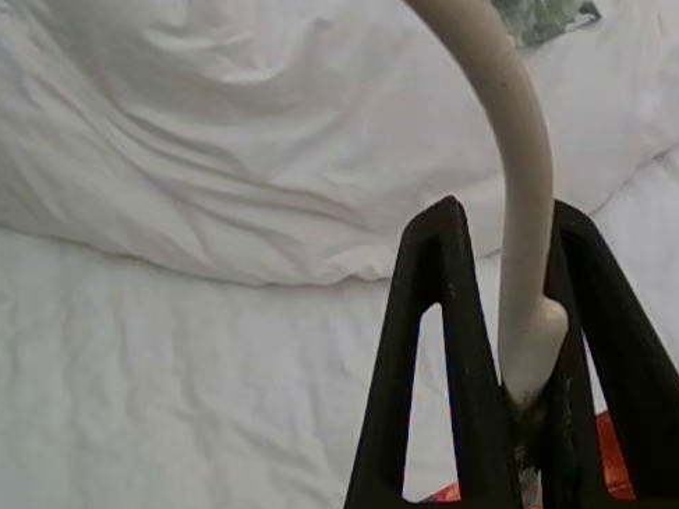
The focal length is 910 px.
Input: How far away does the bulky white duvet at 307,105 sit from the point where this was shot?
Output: 97.2 cm
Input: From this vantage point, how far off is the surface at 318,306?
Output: 105.8 cm
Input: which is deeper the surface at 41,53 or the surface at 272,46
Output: the surface at 41,53
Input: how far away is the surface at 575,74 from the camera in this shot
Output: 100.2 cm
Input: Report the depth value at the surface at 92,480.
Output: 93.9 cm
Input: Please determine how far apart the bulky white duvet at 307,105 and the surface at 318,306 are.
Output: 23.4 cm
